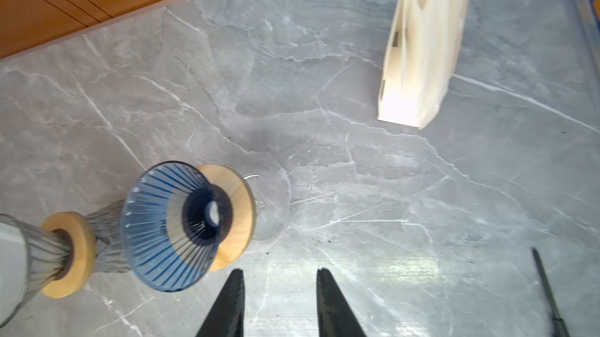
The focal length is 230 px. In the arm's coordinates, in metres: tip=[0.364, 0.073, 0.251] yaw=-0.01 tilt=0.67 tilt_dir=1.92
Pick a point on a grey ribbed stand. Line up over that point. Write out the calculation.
Grey ribbed stand: at (109, 235)
Spot straight below the gripper: (328, 215)
Offset right in the image ≈ -0.297 m
Offset up in the image ≈ -0.024 m
Image right, in the arm's axes = (cos(yaw), sin(yaw)) = (cos(-0.01), sin(-0.01)) = (1.000, -0.010)
Image up, in the arm's axes = (-sin(yaw), cos(yaw)) = (0.010, 1.000)
Move = offset right · image right + offset up · image up = -0.297 · (1.000, -0.010) + (-0.024) · (0.010, 1.000) = (-0.297, -0.021) m
Target = tip + move = (0.364, 0.073) + (-0.297, -0.021) = (0.067, 0.052) m
Length of the move = √((-0.297)² + (-0.021)²) = 0.298 m
Lined up before the move (within 0.02 m)? 0.298 ≥ 0.02, so no
